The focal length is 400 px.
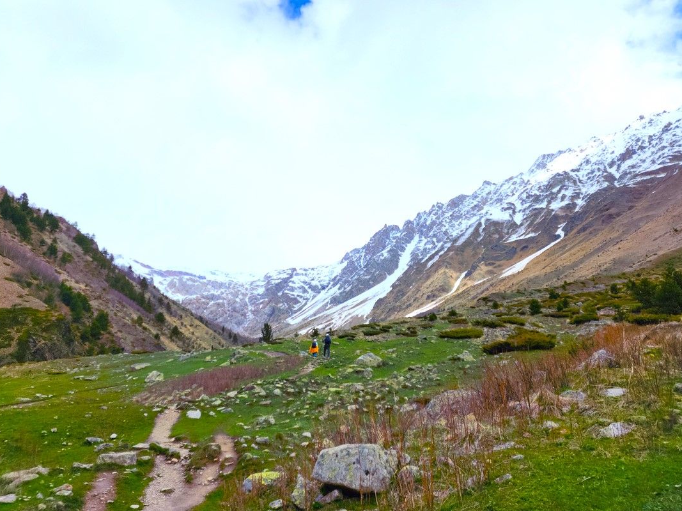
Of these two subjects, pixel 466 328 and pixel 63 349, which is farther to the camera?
pixel 63 349

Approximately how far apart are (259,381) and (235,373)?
2791 millimetres

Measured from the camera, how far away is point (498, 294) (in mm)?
70287

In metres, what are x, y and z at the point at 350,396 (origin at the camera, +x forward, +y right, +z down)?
(16.86, 0.40, 6.04)

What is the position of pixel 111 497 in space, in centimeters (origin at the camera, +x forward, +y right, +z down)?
(1023, -600, 633)

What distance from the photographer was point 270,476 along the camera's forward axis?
32.1 feet

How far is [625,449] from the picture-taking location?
22.0 feet

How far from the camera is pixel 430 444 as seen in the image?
8.39 metres

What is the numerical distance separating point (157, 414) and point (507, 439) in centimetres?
1609

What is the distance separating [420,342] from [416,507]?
24.6m

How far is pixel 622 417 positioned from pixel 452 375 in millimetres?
11266

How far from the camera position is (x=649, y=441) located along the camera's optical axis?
265 inches

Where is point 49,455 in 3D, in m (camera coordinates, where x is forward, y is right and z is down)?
(12.81, -9.57, 6.56)

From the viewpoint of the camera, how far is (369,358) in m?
23.6

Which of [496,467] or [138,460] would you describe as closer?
[496,467]

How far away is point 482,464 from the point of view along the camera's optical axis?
22.9 ft

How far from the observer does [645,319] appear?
24.7 m

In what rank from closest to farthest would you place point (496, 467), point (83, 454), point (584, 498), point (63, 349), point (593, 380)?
point (584, 498), point (496, 467), point (593, 380), point (83, 454), point (63, 349)

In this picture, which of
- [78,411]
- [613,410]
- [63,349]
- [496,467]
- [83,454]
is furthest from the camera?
[63,349]

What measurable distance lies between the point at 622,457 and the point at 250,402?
15.3 metres

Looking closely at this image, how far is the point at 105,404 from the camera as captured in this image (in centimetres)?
1969

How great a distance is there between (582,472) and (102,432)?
1657cm

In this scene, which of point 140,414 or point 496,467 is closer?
point 496,467
